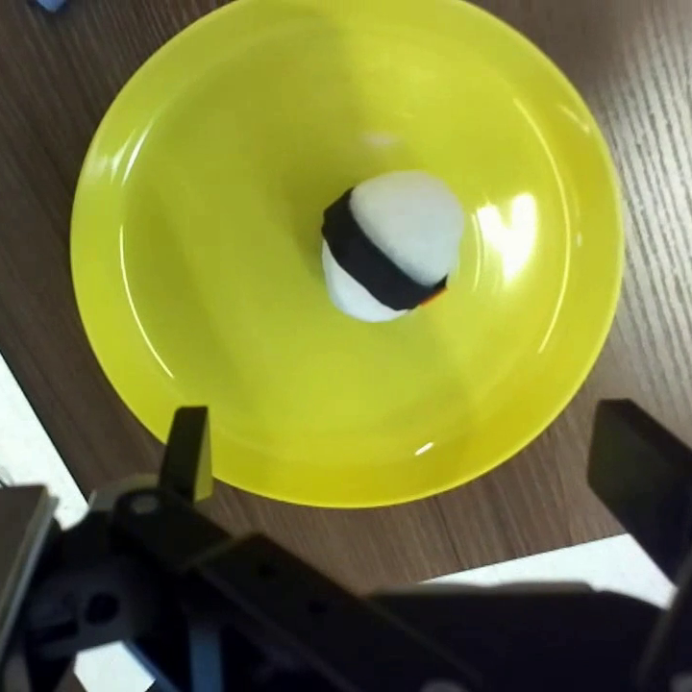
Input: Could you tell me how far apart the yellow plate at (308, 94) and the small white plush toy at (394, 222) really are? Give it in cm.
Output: approx 5.2cm
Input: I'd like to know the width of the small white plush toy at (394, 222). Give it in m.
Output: Somewhere near 0.051m.
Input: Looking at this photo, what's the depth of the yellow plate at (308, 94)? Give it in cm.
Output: 23.8cm, roughly.
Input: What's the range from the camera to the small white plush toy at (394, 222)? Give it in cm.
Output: About 23.3cm.
